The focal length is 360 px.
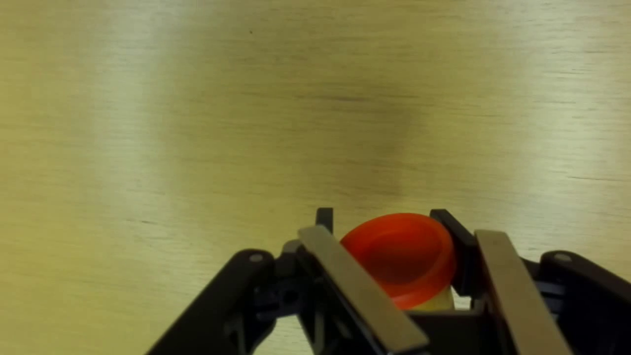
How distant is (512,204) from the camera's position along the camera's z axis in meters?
0.221

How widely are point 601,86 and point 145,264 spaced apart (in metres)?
0.320

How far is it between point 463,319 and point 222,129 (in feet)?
0.625

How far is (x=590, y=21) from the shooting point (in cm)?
18.9

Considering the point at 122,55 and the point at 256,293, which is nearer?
the point at 256,293

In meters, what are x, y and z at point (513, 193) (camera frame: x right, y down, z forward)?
(0.119, 0.008, 0.219)

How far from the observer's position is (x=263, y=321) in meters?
0.112

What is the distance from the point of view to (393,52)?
8.25 inches

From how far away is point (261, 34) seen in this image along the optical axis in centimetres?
21.9

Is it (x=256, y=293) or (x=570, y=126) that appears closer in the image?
(x=256, y=293)

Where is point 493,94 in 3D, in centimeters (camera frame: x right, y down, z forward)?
(10.1, -4.9, 20.7)

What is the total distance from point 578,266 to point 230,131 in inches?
7.72

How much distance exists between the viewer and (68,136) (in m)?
0.261

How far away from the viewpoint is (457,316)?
9.3 centimetres

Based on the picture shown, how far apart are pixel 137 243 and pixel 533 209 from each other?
27.5 cm

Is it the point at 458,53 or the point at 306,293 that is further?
the point at 458,53

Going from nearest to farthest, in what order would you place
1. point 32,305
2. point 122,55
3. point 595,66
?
1. point 595,66
2. point 122,55
3. point 32,305

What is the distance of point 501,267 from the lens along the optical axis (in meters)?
0.107

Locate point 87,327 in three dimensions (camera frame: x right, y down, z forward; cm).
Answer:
(-19.4, 12.5, 30.6)

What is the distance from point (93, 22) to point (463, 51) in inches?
9.08

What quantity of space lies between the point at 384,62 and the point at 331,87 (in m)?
0.034

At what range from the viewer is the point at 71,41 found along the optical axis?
24.0cm

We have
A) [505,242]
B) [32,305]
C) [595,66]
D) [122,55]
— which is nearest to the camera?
[505,242]
